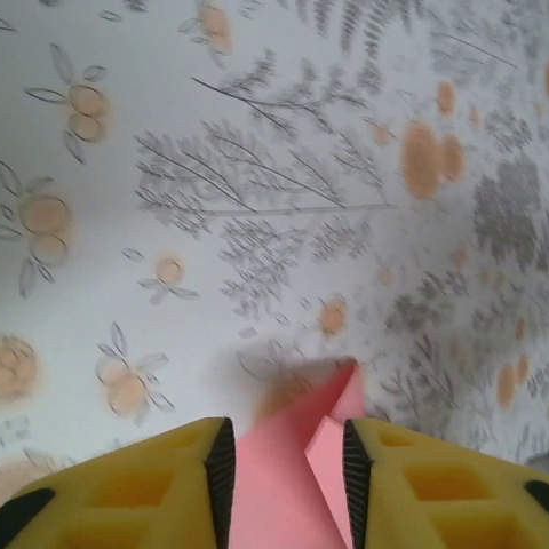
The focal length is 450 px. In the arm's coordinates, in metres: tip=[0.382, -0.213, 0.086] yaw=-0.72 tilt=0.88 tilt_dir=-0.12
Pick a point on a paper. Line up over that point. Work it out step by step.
Paper: pixel (291, 503)
Where the gripper would land: (132, 382)
Gap right in the image ≈ 0.071 m
Gap up in the image ≈ -0.066 m
Image right, in the arm's axes = (cos(yaw), sin(yaw)) = (cos(-0.72), sin(-0.72)) = (0.752, -0.659)
Image up, in the arm's axes = (-sin(yaw), cos(yaw)) = (0.659, 0.752)
Move = gap right * image right + gap up * image up = 0.071 * (0.752, -0.659) + (-0.066) * (0.659, 0.752) = (0.010, -0.096) m
Target = tip + move = (0.382, -0.213) + (0.010, -0.096) = (0.392, -0.309) m
Length of the move = sqrt(0.010^2 + (-0.096)^2) = 0.097 m
Already lined up (within 0.02 m)? 0.097 >= 0.02, so no
